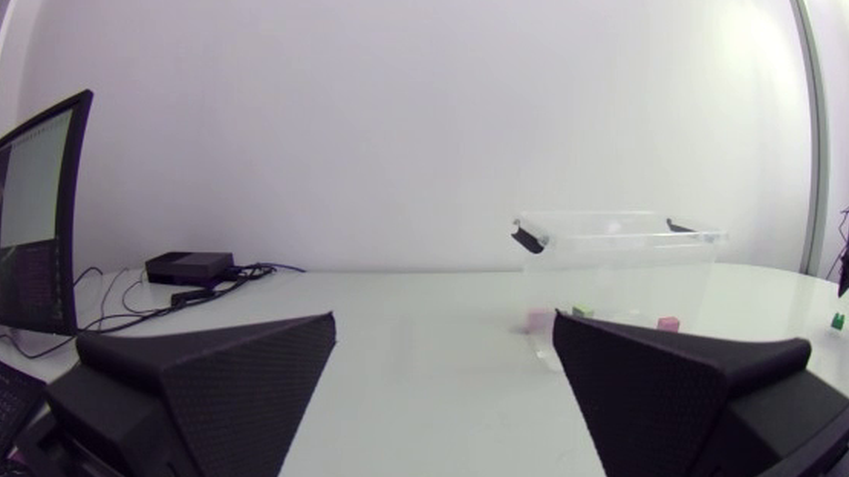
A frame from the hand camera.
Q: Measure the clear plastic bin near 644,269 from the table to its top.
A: 18 centimetres
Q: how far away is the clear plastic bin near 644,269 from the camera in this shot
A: 38 centimetres
